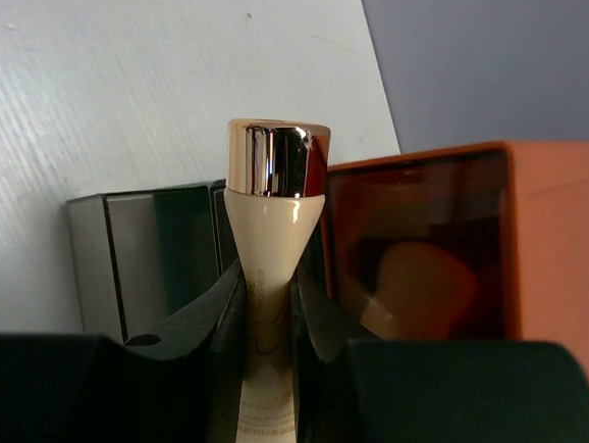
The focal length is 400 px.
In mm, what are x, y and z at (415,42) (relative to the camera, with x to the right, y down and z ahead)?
(129, -192, 429)

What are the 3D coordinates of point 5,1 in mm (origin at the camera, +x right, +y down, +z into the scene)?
(-164, -125, 222)

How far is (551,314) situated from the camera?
13.2 centimetres

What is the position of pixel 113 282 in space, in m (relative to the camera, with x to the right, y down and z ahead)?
(-0.117, 0.039, 0.255)

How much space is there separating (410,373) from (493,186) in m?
0.094

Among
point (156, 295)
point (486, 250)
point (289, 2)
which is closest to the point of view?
point (486, 250)

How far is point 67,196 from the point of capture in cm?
24.3

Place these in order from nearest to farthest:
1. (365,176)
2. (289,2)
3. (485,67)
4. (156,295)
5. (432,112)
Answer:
(365,176) < (156,295) < (289,2) < (485,67) < (432,112)

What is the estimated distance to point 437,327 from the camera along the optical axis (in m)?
0.132

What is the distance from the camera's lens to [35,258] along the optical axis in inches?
9.11

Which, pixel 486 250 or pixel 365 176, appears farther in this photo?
pixel 365 176

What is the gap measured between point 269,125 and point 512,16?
35.8 cm

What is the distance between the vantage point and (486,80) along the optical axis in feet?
1.303

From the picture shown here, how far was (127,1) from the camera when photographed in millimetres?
268

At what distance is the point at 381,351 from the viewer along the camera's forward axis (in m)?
0.033

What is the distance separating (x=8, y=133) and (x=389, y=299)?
0.745ft

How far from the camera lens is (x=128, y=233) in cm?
26.4

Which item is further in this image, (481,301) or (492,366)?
(481,301)

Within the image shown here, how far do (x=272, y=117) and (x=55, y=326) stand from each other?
0.770 ft

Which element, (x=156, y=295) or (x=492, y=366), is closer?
(x=492, y=366)

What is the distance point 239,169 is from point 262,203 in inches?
0.49

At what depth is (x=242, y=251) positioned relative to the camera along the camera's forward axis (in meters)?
0.120

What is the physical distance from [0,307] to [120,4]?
0.676 ft
